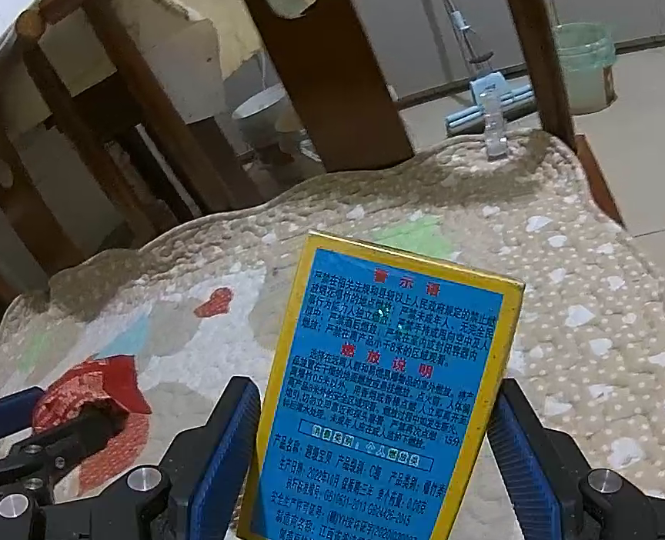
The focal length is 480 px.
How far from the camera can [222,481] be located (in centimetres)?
8.6

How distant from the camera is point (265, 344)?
1.216 feet

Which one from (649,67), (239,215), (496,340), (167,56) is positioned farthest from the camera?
(649,67)

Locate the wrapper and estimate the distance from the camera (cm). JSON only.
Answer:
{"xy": [95, 387], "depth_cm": 19.2}

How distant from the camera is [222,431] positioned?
9.5 centimetres

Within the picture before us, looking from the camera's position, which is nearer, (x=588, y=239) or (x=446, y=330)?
(x=446, y=330)

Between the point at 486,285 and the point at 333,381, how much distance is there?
41 mm

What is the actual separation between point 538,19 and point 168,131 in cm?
36.6

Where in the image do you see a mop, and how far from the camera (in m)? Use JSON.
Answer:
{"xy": [479, 86], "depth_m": 1.272}

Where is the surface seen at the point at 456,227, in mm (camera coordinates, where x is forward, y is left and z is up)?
(377, -101, 35)

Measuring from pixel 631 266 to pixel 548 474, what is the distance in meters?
0.234

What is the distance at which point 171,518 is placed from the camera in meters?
0.071

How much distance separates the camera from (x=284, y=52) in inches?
15.56

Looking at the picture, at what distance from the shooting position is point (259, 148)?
1549 millimetres

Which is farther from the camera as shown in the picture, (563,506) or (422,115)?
(422,115)

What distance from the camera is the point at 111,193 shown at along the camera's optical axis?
488 mm

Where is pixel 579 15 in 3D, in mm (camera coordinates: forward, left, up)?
(1280, -829, 876)

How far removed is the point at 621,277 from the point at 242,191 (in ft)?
1.395

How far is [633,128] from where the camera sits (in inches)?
40.40
